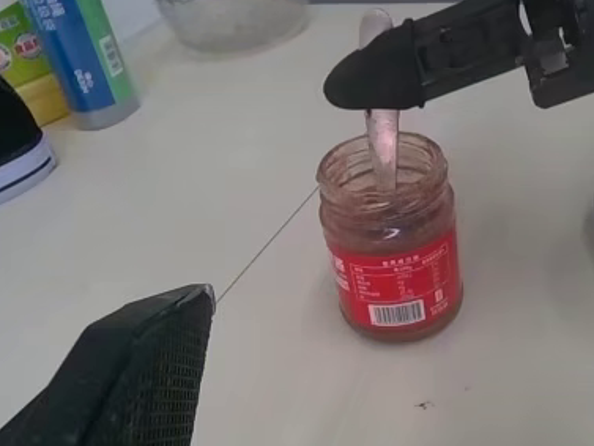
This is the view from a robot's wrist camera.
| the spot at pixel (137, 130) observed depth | 22.2 in |
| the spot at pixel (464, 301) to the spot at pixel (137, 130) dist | 14.3 in |
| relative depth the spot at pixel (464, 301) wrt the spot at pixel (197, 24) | -13.5 in |
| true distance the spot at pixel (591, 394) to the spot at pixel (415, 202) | 4.2 in |
